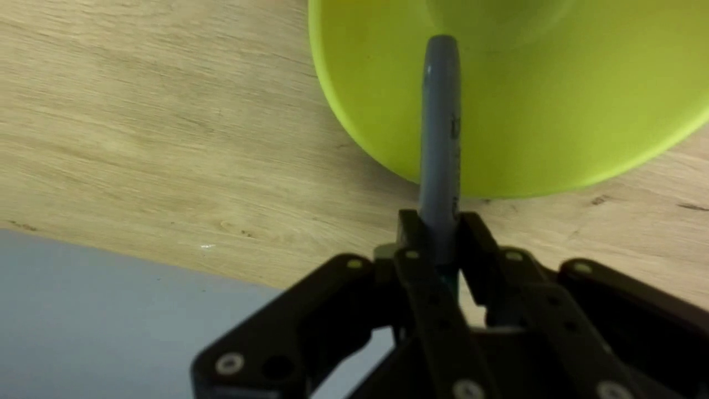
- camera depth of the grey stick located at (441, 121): 151 mm
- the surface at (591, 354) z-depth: 78 mm
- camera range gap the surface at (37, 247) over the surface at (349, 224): 92 mm
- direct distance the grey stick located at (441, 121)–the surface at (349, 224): 221 mm
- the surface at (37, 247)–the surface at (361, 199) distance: 383 mm
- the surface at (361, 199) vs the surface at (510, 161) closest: The surface at (510, 161)
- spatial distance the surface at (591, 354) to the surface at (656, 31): 171 mm
